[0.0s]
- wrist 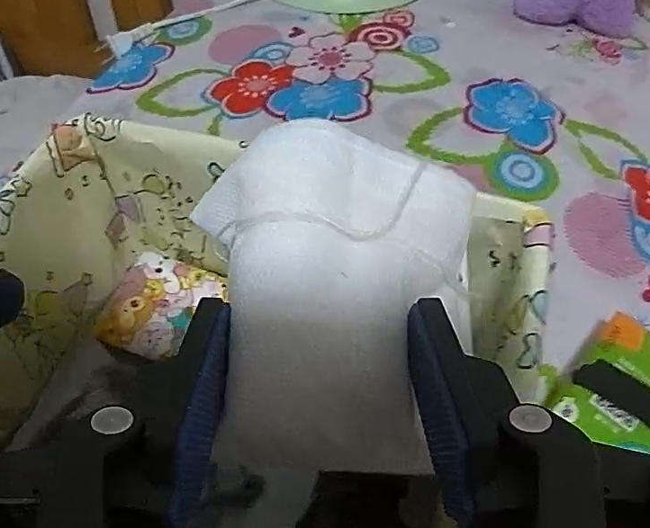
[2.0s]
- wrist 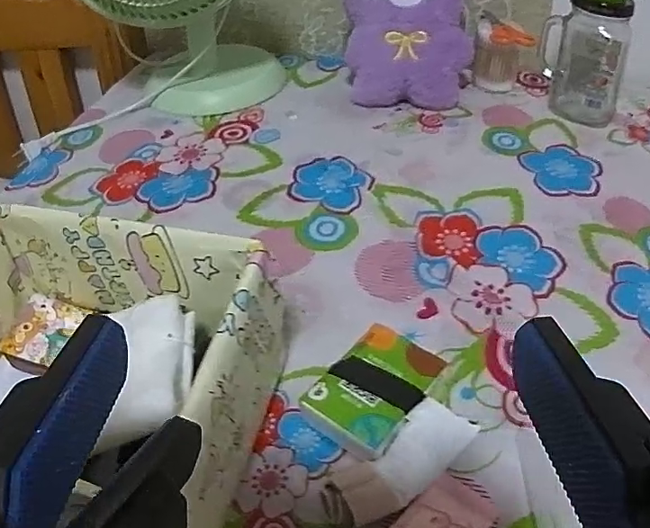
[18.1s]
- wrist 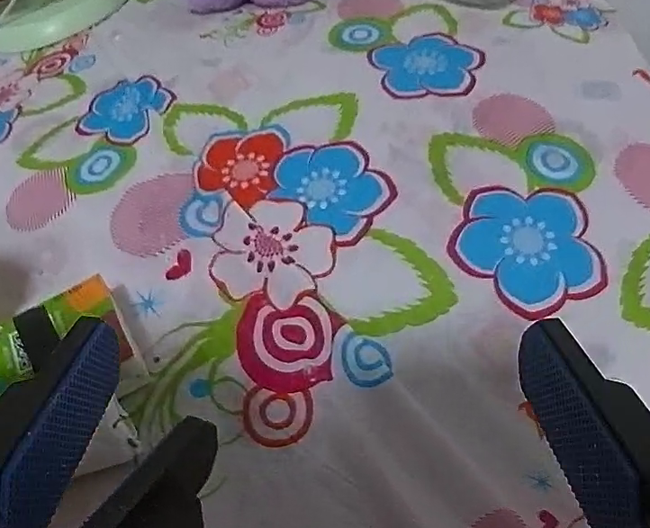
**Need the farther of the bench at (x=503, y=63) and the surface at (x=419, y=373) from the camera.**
the bench at (x=503, y=63)

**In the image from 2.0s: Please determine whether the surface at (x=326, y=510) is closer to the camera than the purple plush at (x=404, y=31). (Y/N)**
Y

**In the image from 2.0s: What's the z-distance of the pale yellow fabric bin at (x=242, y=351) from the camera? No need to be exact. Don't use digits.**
twenty-five centimetres

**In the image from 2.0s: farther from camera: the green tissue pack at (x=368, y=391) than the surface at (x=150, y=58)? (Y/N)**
N

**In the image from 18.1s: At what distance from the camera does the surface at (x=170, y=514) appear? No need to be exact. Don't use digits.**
ten centimetres

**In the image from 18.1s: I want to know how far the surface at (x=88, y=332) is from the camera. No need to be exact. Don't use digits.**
eleven centimetres

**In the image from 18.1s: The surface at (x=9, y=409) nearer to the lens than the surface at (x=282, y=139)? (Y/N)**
Y

